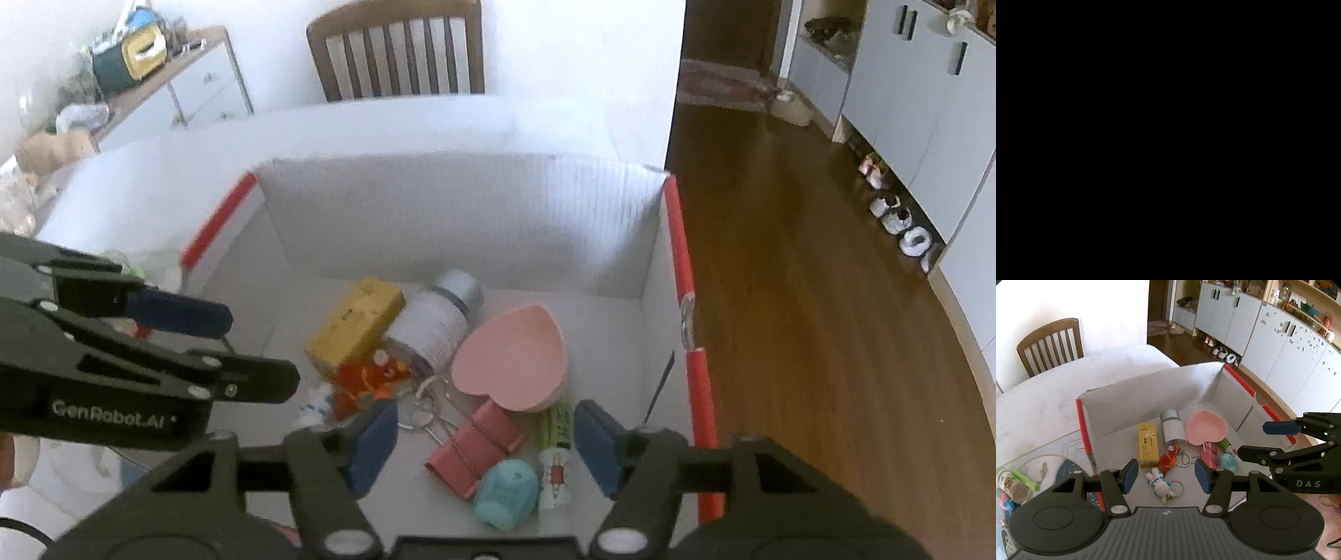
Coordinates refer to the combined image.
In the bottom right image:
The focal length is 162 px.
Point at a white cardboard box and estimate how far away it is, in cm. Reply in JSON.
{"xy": [1146, 387], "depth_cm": 26.1}
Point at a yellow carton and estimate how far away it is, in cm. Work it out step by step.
Position in the image: (1147, 444)
Opposite edges: (1147, 423), (1149, 467)
Apparent span = √((1149 − 1147)² + (467 − 423)²) = 44 px
True span ≈ 7.5 cm
Distance = focal length × true span ÷ apparent span = 162 × 7.5 ÷ 44 = 27.6 cm
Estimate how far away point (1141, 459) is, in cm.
23.9
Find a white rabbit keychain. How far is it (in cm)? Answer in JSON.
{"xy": [1161, 483], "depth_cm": 22.9}
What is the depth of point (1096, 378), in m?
0.39
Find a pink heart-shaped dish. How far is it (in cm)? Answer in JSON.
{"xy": [1206, 430], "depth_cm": 28.4}
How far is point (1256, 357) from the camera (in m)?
1.55
